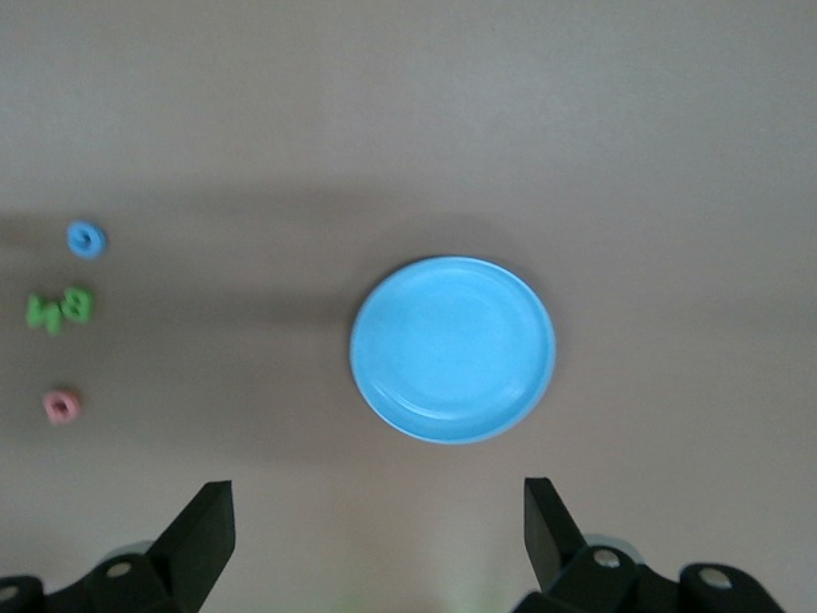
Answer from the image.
Estimate the distance from the fingertips to the blue plate at pixel (452,351). Reply in plain English.
The blue plate at pixel (452,351) lies roughly 34.7 centimeters from the fingertips.
